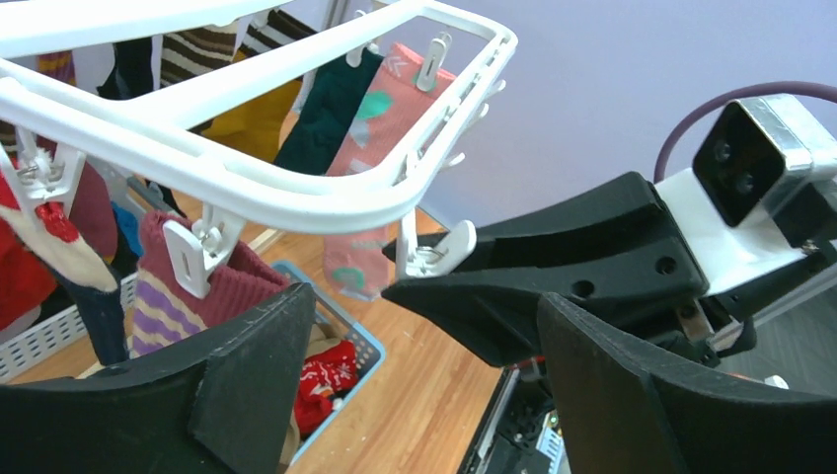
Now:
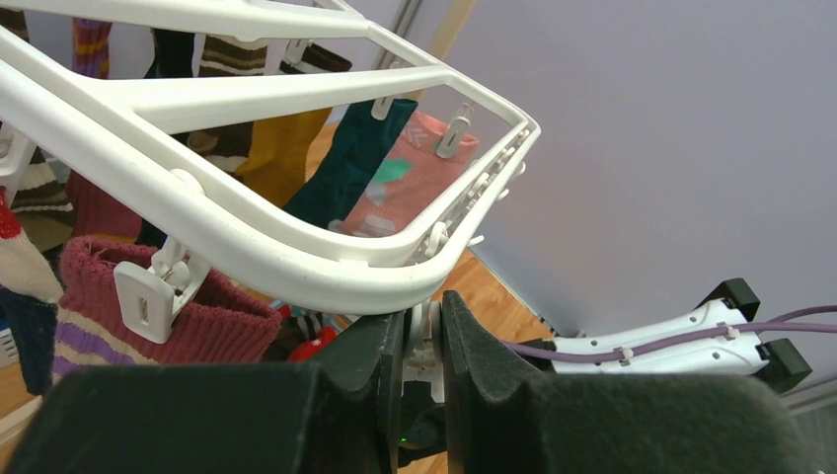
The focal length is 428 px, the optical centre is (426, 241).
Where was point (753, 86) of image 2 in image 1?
[681, 30]
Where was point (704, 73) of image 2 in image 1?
[635, 22]
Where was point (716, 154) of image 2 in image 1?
[655, 99]
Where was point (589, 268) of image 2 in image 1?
hidden
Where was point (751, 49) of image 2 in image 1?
out of view
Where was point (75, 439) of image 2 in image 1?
on the gripper
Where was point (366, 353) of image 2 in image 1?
on the gripper
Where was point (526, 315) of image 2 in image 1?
hidden
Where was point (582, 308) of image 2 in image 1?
hidden
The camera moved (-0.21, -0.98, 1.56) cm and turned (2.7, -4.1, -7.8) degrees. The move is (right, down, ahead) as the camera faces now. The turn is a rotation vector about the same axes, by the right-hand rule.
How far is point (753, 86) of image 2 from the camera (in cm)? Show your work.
Match in image 1: (681, 30)
Lens distortion: small
Without the rotation = (681, 30) rotated by (-2.7, 4.1, 7.8) degrees = (745, 84)
Disparity in x = 745 - 753 = -8 px, too small to triangulate
Depth by eye ≈ 61.6 cm
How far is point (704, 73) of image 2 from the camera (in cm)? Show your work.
Match in image 1: (635, 22)
Lens distortion: small
Without the rotation = (635, 22) rotated by (-2.7, 4.1, 7.8) degrees = (697, 71)
Disparity in x = 697 - 704 = -7 px, too small to triangulate
Depth by eye ≈ 64.2 cm
